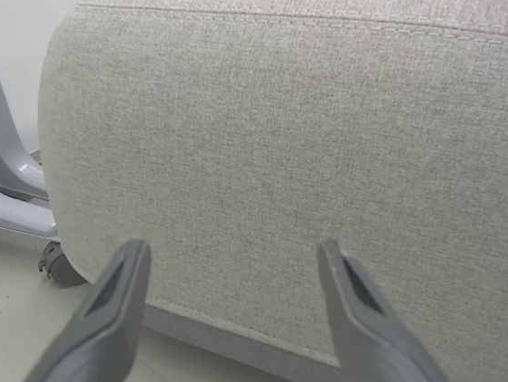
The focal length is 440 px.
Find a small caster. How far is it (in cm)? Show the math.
Position in the image: (61, 278)
Edge pixels: (44, 249), (71, 287)
Size in the image = √((71 - 44)² + (287 - 249)²) = 47 px
Physical size ≈ 5.7 cm
Depth = focal length · physical size / size in the image = 440 · 5.7 / 47 = 53.4 cm
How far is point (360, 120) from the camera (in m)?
0.23
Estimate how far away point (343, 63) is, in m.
0.22
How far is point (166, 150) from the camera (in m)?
0.28
